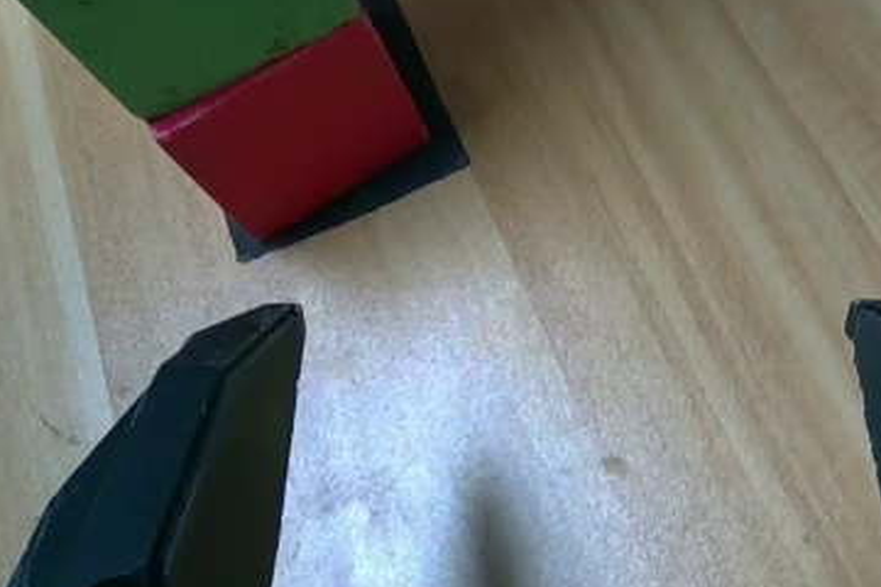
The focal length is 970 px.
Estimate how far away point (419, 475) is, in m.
0.164
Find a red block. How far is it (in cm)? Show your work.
Location: (302, 130)
Endpoints: (201, 186), (402, 84)
Size in pixels = sqrt((402 - 201)^2 + (186 - 84)^2) = 225 px
Physical size ≈ 3.9 cm
Distance from the camera = focal length * physical size / size in pixels = 970 * 3.9 / 225 = 16.8 cm
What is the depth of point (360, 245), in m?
0.184
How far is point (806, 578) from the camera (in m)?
0.144
